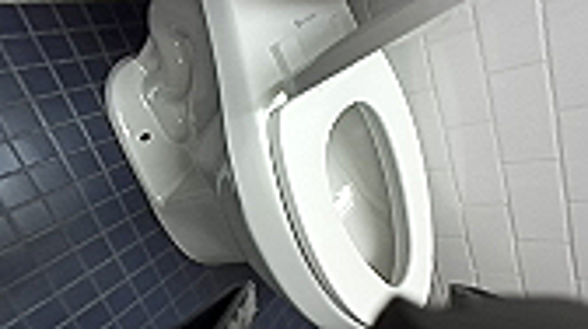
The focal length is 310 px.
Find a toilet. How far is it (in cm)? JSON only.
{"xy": [302, 204], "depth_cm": 33.0}
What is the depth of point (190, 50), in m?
0.515
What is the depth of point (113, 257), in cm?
57.4
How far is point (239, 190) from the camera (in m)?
0.330
